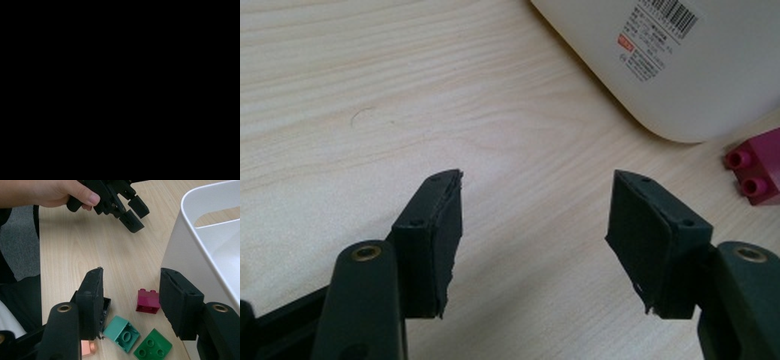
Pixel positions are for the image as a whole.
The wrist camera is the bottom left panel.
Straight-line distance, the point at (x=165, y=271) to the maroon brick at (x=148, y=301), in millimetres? 135
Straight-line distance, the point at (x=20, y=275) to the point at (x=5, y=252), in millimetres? 236
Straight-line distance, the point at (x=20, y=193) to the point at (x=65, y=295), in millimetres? 176
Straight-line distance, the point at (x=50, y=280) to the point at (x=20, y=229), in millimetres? 1129
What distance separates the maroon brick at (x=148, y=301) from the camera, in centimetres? 22.5
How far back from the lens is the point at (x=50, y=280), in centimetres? 27.6
